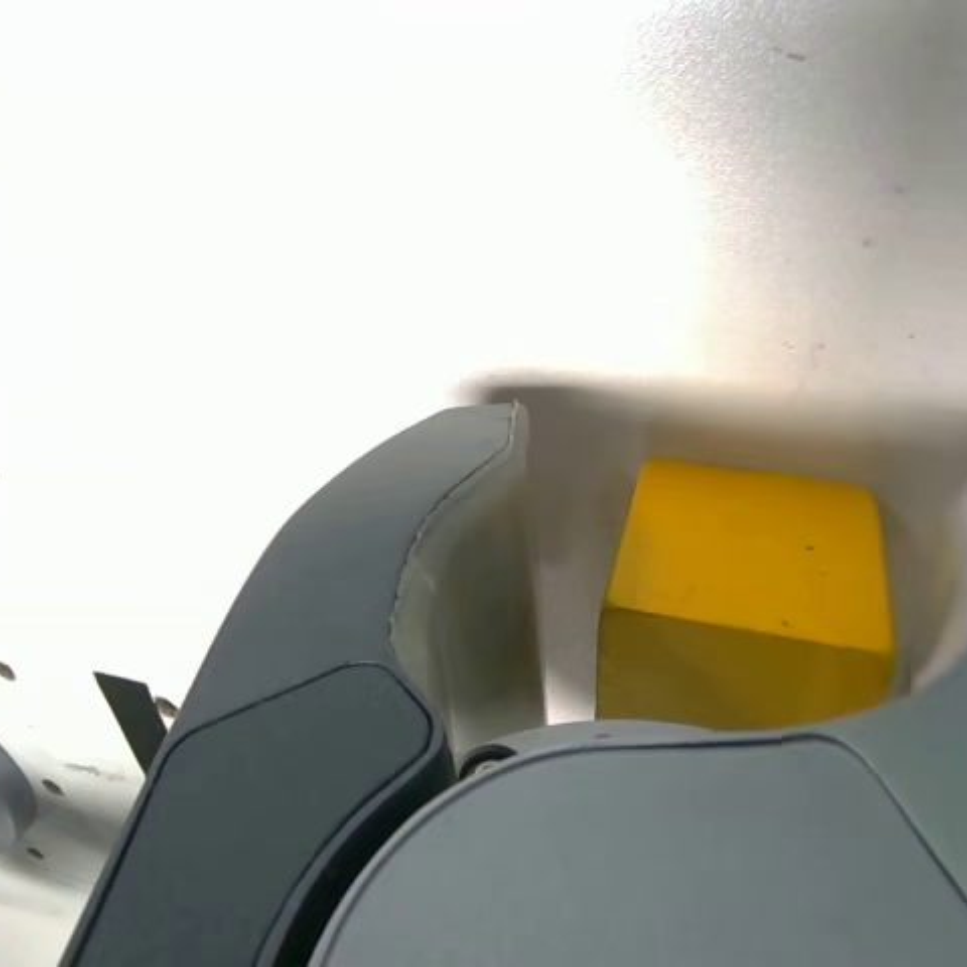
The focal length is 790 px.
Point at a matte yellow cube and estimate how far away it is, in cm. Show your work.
Pixel: (746, 619)
Opposite edges: (610, 586), (889, 616)
Apparent size = sqrt((889 - 610)^2 + (616 - 586)^2) = 281 px
Physical size ≈ 3.9 cm
Depth = focal length * physical size / apparent size = 790 * 3.9 / 281 = 11.0 cm
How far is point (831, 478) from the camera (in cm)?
13.4
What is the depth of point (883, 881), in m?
0.050
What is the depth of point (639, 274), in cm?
12.5
